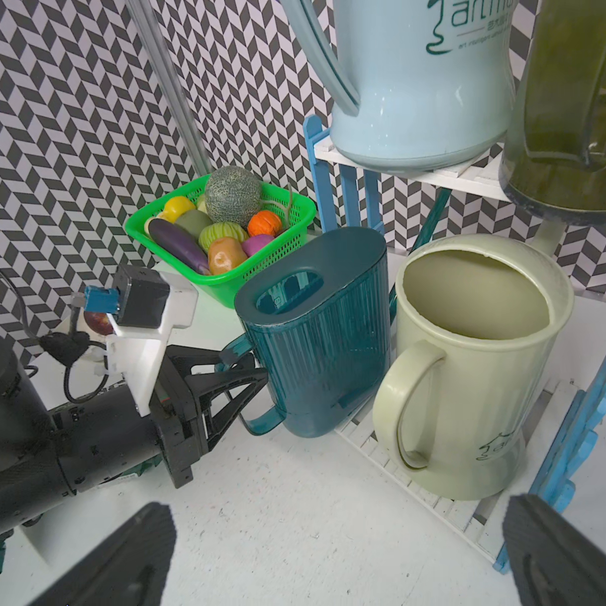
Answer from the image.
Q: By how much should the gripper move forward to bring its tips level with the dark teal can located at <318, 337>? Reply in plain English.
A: Ignoring sideways offset, the dark teal can located at <318, 337> is ahead of the fingertips along the gripper's axis by 20.4 cm.
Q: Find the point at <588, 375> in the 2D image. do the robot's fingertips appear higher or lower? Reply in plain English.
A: The robot's fingertips are lower in the 2D image.
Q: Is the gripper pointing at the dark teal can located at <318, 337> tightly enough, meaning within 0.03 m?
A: no
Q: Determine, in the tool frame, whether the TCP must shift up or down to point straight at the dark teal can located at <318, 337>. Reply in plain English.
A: In the gripper's own frame, pointing straight at the dark teal can located at <318, 337> requires the gripper to move down.
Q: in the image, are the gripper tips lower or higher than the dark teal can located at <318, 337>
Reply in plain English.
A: In the image, the gripper tips appear lower than the dark teal can located at <318, 337>.
